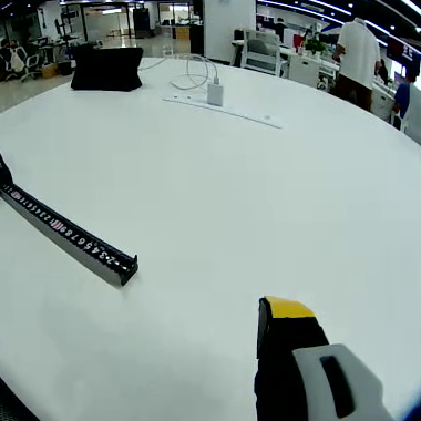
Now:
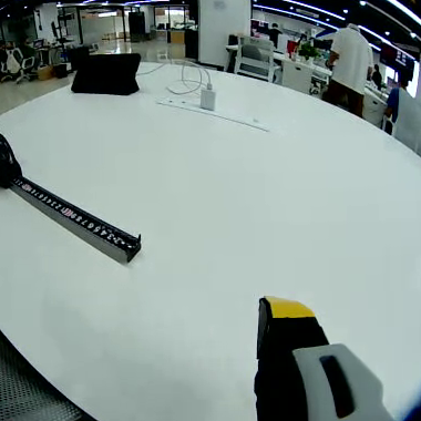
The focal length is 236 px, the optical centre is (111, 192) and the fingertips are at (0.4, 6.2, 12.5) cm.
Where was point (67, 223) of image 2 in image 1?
[56, 237]
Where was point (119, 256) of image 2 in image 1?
[112, 279]
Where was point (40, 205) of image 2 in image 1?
[29, 216]
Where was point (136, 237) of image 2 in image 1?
[132, 257]
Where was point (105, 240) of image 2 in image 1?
[97, 260]
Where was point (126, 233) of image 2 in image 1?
[121, 252]
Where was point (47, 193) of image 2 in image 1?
[36, 202]
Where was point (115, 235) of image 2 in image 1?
[109, 253]
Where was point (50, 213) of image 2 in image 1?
[39, 225]
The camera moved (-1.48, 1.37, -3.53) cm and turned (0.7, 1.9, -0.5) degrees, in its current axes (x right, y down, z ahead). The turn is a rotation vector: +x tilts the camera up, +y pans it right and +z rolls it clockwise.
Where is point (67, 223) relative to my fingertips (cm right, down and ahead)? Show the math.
Match in image 1: (56, 237)
Lens distortion: small
Without the rotation = (56, 237) rotated by (-0.7, -1.9, 0.5) degrees = (47, 240)
Parallax in x = 47 - 67 = -20 px
Pixels from centre = 47 - 111 = -64 px
Depth = (focal length * move right - pixels from centre * move ahead) / parallax = (236 * (-1.48) - (-64) * (-3.53)) / (-20) = (-349.28 - 225.92) / (-20) = -575.2 / (-20) = 28.8 cm
Right of the camera: about -5.5 cm
Down from the camera: about 3.9 cm
Offset = (right, down, depth) - fingertips = (-5.5, 3.9, 28.8) - (0.4, 6.2, 12.5) = (-5.9, -2.3, 16.3) cm
Between the fingers? no
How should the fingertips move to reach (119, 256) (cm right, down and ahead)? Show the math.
Match in image 1: (112, 279)
Lens distortion: too large to triangulate
Depth by eye: about 25.0 cm
Right of the camera: about 0.9 cm
Down from the camera: about 7.0 cm
Offset = (right, down, depth) - fingertips = (0.9, 7.0, 25.0) - (0.4, 6.2, 12.5) = (0.5, 0.8, 12.5) cm
Between the fingers? no
